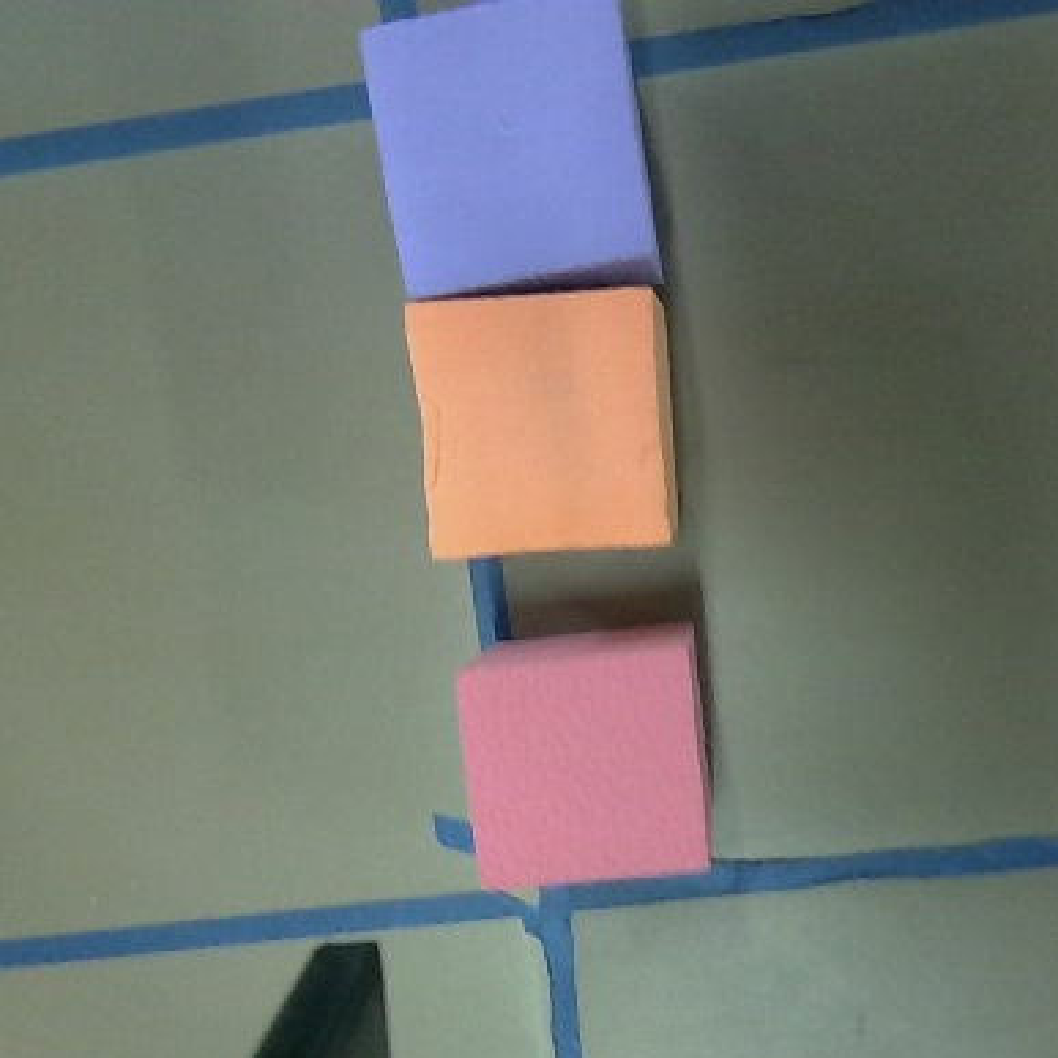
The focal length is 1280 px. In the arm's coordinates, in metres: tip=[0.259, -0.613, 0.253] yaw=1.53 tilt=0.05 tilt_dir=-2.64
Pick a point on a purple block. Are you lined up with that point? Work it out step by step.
Purple block: pixel (501, 102)
Where the gripper would land: (753, 661)
Offset right in the image ≈ -0.056 m
Offset up in the image ≈ 0.140 m
Image right, in the arm's axes = (cos(yaw), sin(yaw)) = (cos(1.53), sin(1.53)) = (0.041, 0.999)
Image up, in the arm's axes = (-sin(yaw), cos(yaw)) = (-0.999, 0.041)
Move = offset right × image right + offset up × image up = -0.056 × (0.041, 0.999) + 0.140 × (-0.999, 0.041) = (-0.142, -0.050) m
New position = tip + move = (0.259, -0.613) + (-0.142, -0.050) = (0.117, -0.663) m
Length of the move = √((-0.142)² + (-0.050)²) = 0.151 m
Lined up (within 0.02 m)? 0.151 ≥ 0.02, so no
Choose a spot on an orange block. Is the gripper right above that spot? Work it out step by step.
Orange block: pixel (542, 389)
Where the gripper would land: (753, 661)
Offset right in the image ≈ -0.049 m
Offset up in the image ≈ 0.076 m
Image right, in the arm's axes = (cos(yaw), sin(yaw)) = (cos(1.53), sin(1.53)) = (0.041, 0.999)
Image up, in the arm's axes = (-sin(yaw), cos(yaw)) = (-0.999, 0.041)
Move = offset right × image right + offset up × image up = -0.049 × (0.041, 0.999) + 0.076 × (-0.999, 0.041) = (-0.078, -0.046) m
New position = tip + move = (0.259, -0.613) + (-0.078, -0.046) = (0.181, -0.659) m
Length of the move = √((-0.078)² + (-0.046)²) = 0.091 m
Lined up (within 0.02 m)? 0.091 ≥ 0.02, so no
